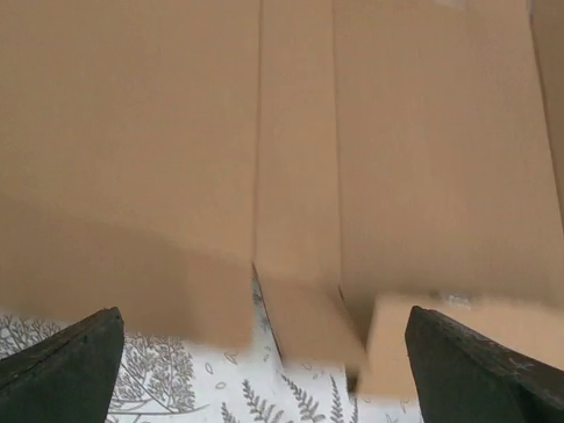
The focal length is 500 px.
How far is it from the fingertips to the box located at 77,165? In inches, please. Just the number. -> 5.4
